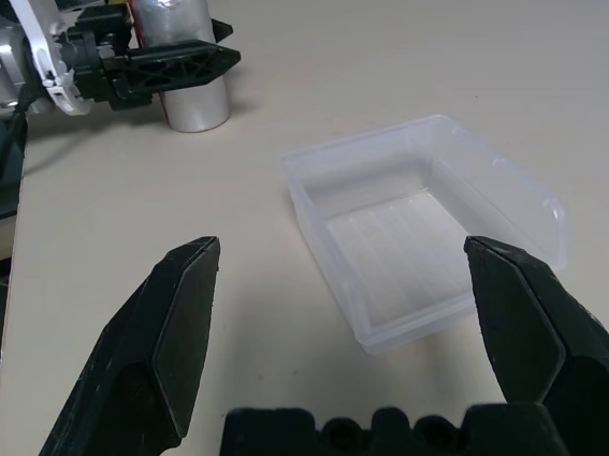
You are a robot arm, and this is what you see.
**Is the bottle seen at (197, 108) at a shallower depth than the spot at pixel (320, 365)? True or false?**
false

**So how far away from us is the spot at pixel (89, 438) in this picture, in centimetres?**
6.2 cm

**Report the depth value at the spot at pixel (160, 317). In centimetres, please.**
8.4 cm

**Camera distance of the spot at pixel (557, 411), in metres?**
0.080 m

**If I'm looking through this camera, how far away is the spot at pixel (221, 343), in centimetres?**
21.4 cm

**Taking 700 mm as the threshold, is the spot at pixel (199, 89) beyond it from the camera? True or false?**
false

